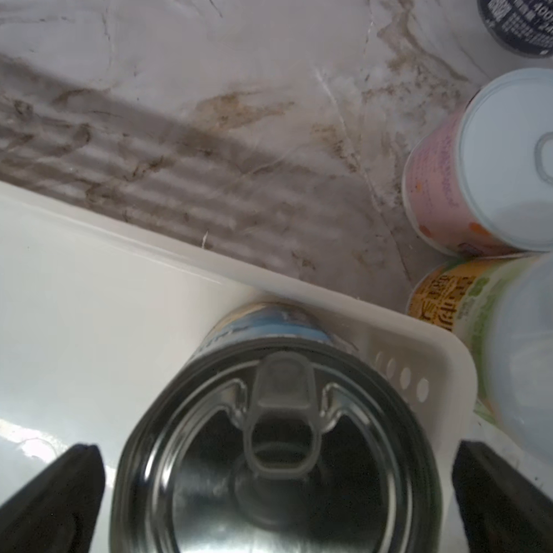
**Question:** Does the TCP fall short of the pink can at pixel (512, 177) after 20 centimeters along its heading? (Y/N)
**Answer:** N

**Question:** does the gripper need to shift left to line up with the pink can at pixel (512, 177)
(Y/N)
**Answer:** N

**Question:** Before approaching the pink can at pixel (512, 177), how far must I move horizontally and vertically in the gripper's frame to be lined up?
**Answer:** right by 9.8 centimeters, up by 4.1 centimeters

